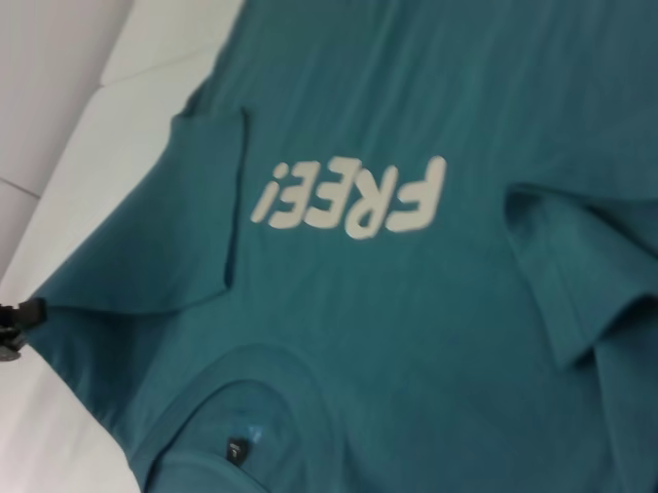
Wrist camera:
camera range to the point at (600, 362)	24.9 centimeters
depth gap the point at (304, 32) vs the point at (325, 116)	7.2 centimeters
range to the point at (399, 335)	33.7 centimeters
